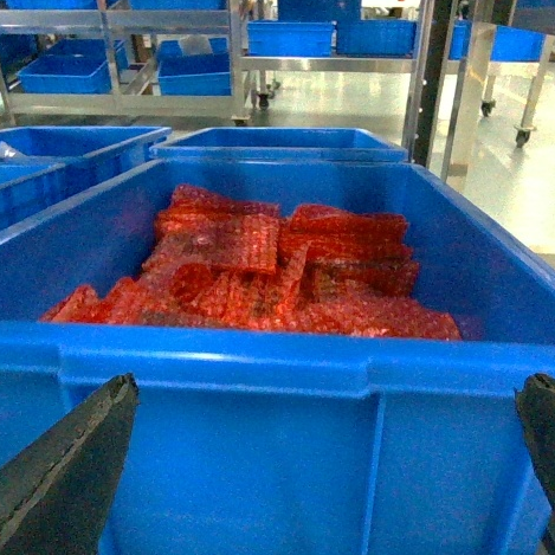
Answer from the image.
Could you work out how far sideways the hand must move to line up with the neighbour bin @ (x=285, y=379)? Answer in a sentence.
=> Laterally, the neighbour bin @ (x=285, y=379) lies away from the gripper tips by 7 millimeters left.
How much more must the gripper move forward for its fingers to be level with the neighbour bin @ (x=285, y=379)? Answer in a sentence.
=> Looking down the gripper's axis, the fingertips are behind the neighbour bin @ (x=285, y=379) by 63 millimeters.
